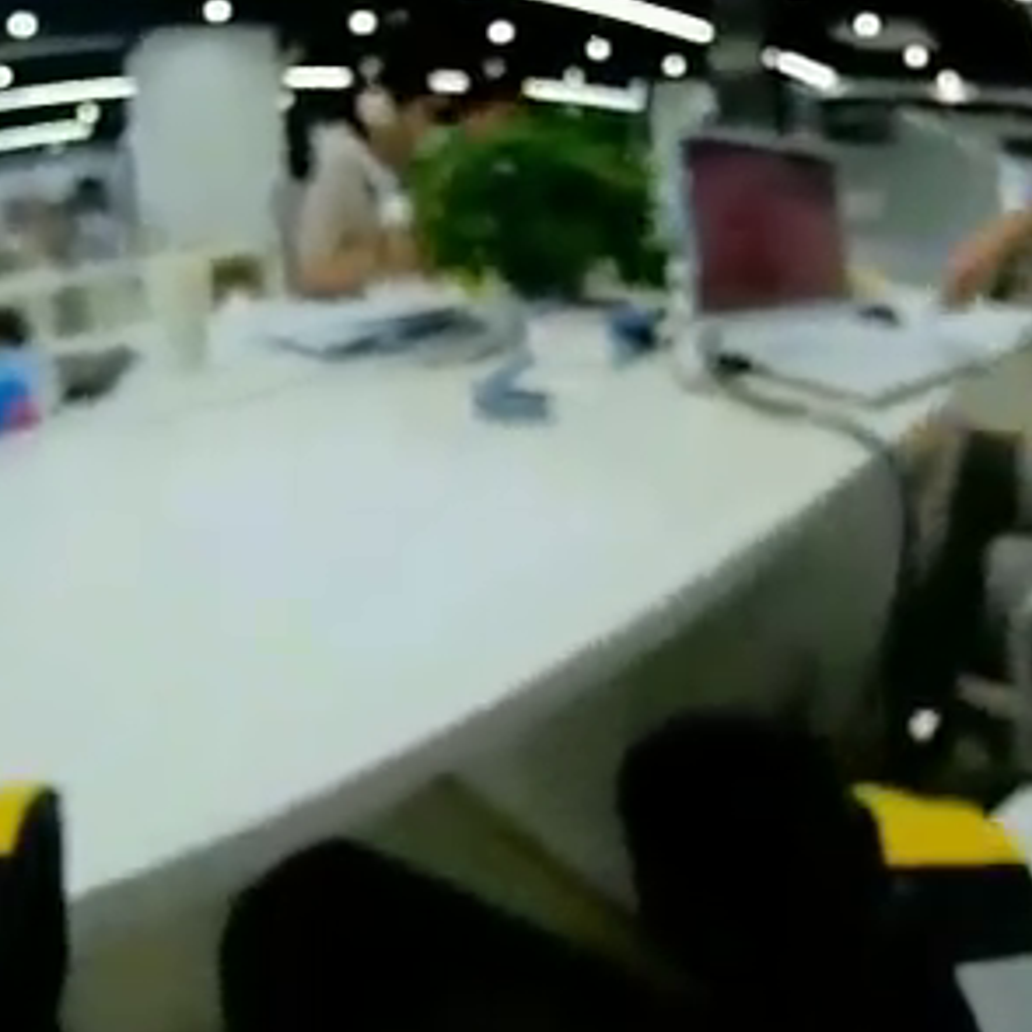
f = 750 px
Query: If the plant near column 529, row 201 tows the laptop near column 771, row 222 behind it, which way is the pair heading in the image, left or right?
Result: left
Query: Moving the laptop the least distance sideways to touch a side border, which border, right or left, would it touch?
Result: right
